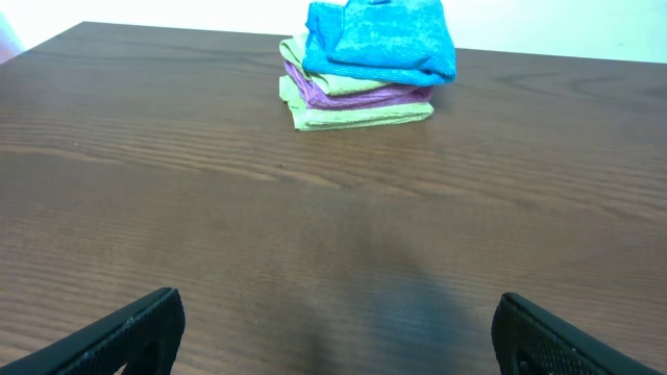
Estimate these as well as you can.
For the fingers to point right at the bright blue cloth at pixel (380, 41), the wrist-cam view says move up.
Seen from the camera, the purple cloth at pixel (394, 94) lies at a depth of 14 inches.
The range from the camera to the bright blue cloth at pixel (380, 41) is 13 inches.
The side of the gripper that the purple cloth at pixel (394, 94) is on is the right.
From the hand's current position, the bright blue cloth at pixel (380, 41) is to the right.
